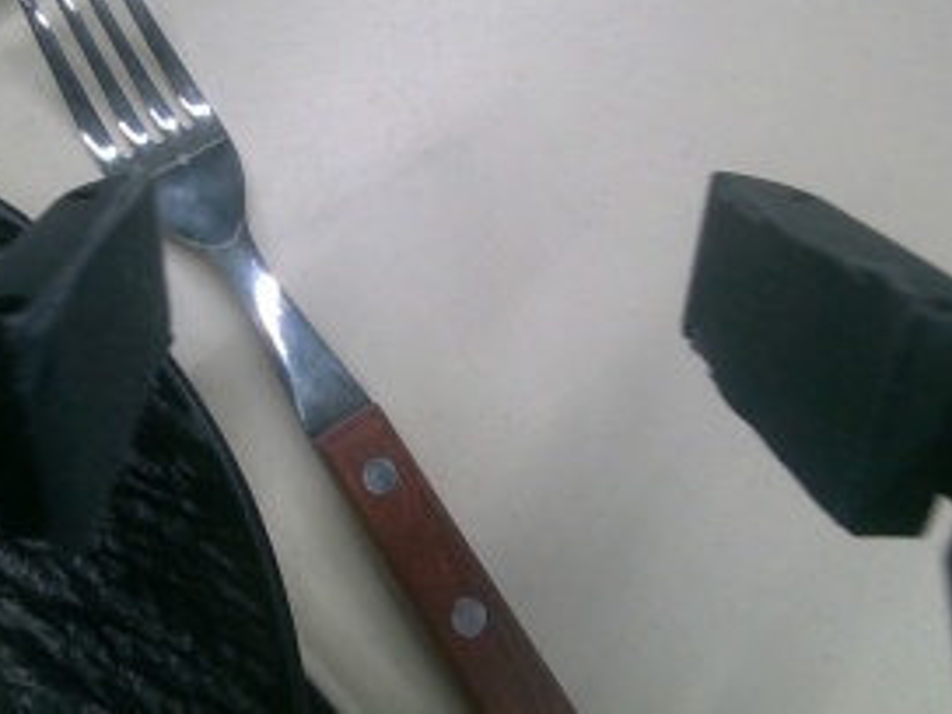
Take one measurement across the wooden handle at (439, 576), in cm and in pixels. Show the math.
Actual span ≈ 1.3 cm
Edge pixels: (406, 598), (474, 554)
Span in the image = √((474 - 406)² + (598 - 554)²) = 81 px
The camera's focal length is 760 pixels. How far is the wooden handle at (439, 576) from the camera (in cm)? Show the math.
Depth = focal length × actual span / span in the image = 760 × 1.3 / 81 = 12.2 cm
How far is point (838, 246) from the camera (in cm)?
8.5
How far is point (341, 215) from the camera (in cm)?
15.2
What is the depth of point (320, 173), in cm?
15.4
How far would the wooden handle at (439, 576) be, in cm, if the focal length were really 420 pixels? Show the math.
Depth = focal length × actual span / span in the image = 420 × 1.3 / 81 = 6.7 cm
